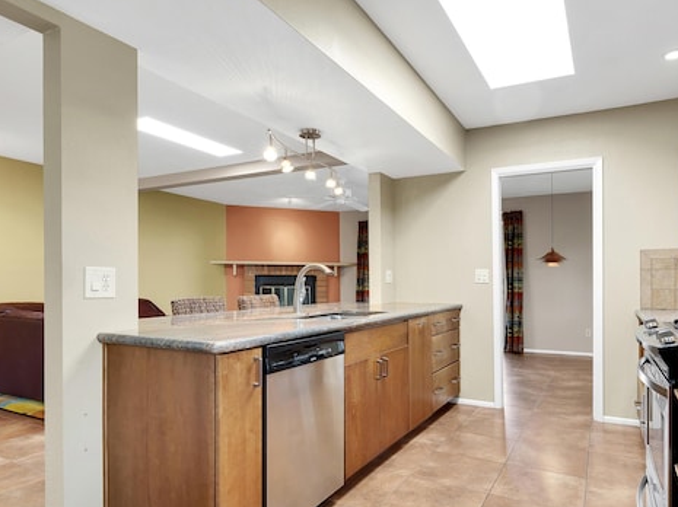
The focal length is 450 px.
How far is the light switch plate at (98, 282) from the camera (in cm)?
171.5
